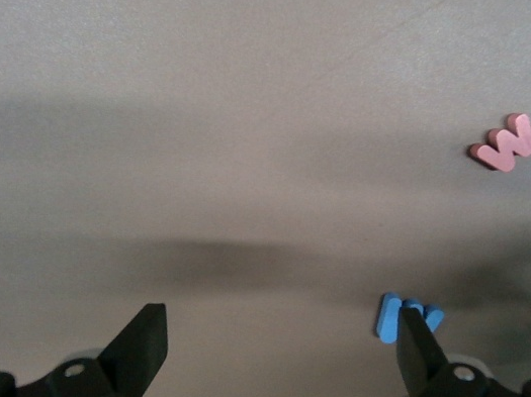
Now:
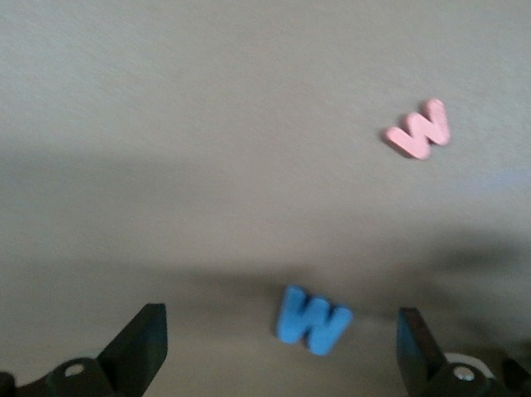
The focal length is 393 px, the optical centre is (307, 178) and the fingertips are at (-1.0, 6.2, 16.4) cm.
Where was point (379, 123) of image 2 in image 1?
[465, 139]
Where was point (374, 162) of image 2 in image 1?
[461, 176]
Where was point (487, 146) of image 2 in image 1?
out of view
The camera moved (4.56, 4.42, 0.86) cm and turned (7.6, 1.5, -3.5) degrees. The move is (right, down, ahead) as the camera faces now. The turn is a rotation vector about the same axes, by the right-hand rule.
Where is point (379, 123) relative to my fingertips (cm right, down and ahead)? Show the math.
In image 1: (465, 139)
Lens distortion: small
Without the rotation = (465, 139) rotated by (-7.6, -1.5, 3.5) degrees = (453, 201)
Parallax in y = 201 - 123 = 78 px
Pixels from centre = 201 - 178 = 23 px
Depth = (focal length · move down - pixels from centre · move ahead) / parallax = (393 · 4.42 - 23 · 0.86) / 78 = (1737.06 - 19.78) / 78 = 1717.28 / 78 = 22.0 cm
Right of the camera = (x - centre x) · depth / focal length = (379 - 307) · 22.0 / 393 = 4.0 cm
Down from the camera = (y - centre y) · depth / focal length = (123 - 178) · 22.0 / 393 = -3.1 cm
Offset = (right, down, depth) - fingertips = (4.0, -3.1, 22.0) - (-1.0, 6.2, 16.4) = (5.0, -9.3, 5.6) cm
Between the fingers? no
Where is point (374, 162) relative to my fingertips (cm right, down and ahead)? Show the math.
In image 1: (461, 176)
Lens distortion: small
Without the rotation = (461, 176) rotated by (-7.6, -1.5, 3.5) degrees = (449, 237)
Parallax in x = 449 - 374 = 75 px
Pixels from centre = 449 - 307 = 142 px
Depth = (focal length · move right - pixels from centre · move ahead) / parallax = (393 · 4.56 - 142 · 0.86) / 75 = (1792.08 - 122.12) / 75 = 1669.96 / 75 = 22.3 cm
Right of the camera = (x - centre x) · depth / focal length = (374 - 307) · 22.3 / 393 = 3.8 cm
Down from the camera = (y - centre y) · depth / focal length = (162 - 178) · 22.3 / 393 = -0.9 cm
Offset = (right, down, depth) - fingertips = (3.8, -0.9, 22.3) - (-1.0, 6.2, 16.4) = (4.8, -7.1, 5.9) cm
Between the fingers? no
